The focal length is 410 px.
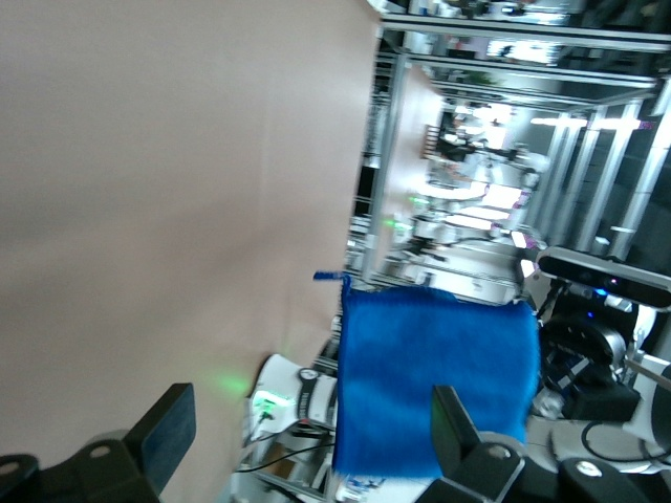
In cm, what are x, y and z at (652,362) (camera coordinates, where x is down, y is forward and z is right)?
(8.8, 33.3, 25.9)

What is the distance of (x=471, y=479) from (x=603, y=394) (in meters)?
0.296

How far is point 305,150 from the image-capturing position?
3.196ft

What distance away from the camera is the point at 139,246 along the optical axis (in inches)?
20.48

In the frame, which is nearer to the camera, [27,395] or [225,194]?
[27,395]

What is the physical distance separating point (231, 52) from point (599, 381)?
0.627 meters

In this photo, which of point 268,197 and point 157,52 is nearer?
point 157,52

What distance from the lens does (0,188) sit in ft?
1.140

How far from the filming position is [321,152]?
1081mm

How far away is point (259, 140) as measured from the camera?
75.4cm

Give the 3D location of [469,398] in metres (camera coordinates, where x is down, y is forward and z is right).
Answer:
(0.073, 0.207, 0.067)

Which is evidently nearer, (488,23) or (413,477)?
(413,477)

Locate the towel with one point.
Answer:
(433, 379)

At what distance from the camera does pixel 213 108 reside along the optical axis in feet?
1.975

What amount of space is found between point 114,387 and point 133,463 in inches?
19.75

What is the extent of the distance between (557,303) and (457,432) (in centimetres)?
29.2

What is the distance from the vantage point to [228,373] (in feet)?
2.742

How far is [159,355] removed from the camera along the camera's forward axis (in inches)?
23.87
